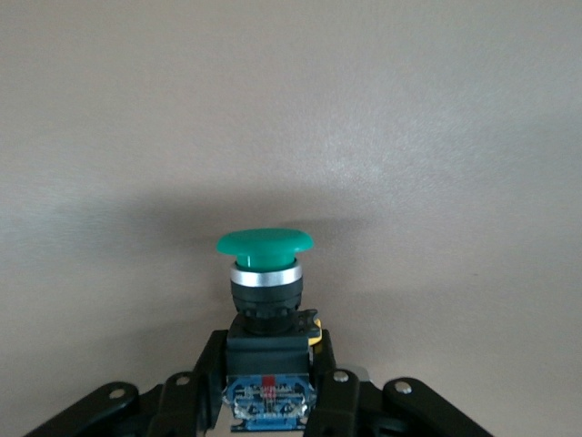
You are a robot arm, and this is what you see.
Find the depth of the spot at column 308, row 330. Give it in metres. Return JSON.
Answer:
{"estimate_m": 0.141}
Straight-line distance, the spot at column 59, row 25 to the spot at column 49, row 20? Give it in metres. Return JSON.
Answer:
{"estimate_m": 0.005}
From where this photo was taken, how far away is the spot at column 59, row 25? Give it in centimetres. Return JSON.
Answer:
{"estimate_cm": 16.5}
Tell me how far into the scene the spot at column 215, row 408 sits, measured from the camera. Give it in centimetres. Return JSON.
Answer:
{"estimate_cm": 13.2}
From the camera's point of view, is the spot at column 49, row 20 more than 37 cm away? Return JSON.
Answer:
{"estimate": false}
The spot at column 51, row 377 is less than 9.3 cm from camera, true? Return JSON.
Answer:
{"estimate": false}
